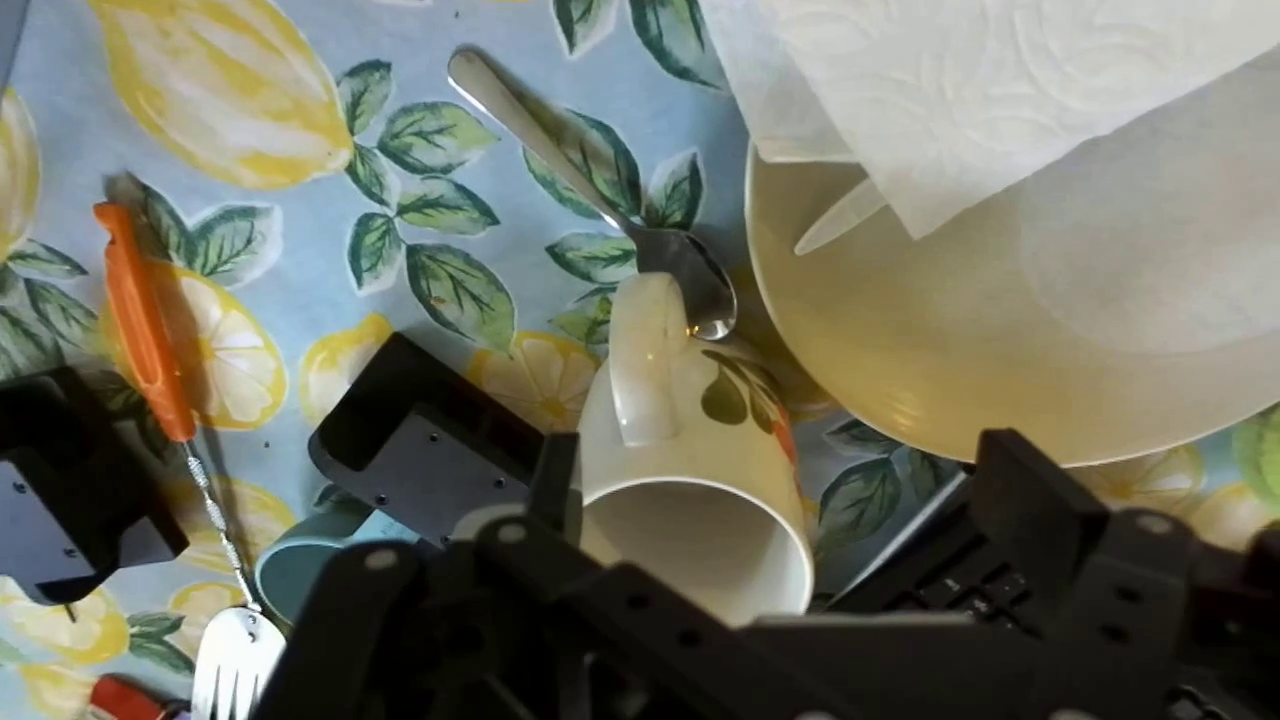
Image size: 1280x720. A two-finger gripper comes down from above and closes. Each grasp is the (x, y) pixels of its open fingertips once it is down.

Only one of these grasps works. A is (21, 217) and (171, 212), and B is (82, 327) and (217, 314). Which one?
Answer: B

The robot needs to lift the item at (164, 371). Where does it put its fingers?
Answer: [[108, 321], [193, 326]]

